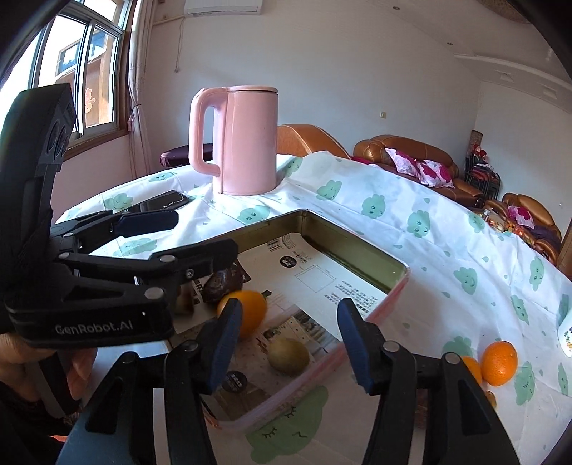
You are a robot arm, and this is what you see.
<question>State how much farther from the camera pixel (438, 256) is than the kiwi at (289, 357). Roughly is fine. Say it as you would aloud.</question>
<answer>fifteen centimetres</answer>
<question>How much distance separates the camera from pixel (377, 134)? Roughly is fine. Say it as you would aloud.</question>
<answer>two hundred forty-eight centimetres</answer>
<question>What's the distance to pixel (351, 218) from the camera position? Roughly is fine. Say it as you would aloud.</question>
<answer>thirty-six centimetres</answer>
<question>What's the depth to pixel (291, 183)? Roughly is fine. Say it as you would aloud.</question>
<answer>forty-four centimetres</answer>
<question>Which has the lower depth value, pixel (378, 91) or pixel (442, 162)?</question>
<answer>pixel (378, 91)</answer>
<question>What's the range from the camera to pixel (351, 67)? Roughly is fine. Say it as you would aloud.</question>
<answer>one hundred ninety centimetres</answer>
